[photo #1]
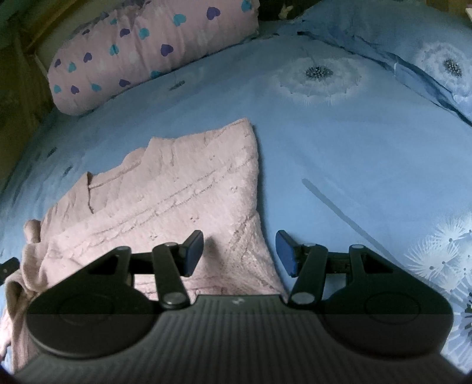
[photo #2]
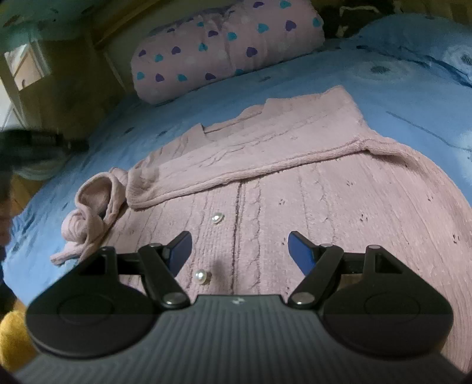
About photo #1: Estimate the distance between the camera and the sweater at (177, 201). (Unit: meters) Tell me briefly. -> Close to 0.221m.
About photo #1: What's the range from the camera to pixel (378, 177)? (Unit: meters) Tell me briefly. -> 0.174m from the camera.
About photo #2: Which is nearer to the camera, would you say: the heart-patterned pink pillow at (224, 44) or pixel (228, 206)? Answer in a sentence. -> Pixel (228, 206) sits closer.
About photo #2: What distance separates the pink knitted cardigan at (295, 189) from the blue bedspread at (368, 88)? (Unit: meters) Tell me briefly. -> Straight line: 0.295m.
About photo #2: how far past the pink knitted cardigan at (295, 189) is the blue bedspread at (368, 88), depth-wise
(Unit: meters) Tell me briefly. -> Something like 0.122m.
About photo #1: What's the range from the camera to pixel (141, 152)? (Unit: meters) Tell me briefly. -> Roughly 0.312m from the viewpoint.
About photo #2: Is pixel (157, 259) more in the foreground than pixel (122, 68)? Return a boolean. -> True
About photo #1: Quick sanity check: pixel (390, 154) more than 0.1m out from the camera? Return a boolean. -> True
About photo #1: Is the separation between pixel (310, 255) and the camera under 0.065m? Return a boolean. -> False
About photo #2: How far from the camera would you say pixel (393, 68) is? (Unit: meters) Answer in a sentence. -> It's 0.382m away.
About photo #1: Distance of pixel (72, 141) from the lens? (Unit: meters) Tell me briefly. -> Approximately 0.586m.
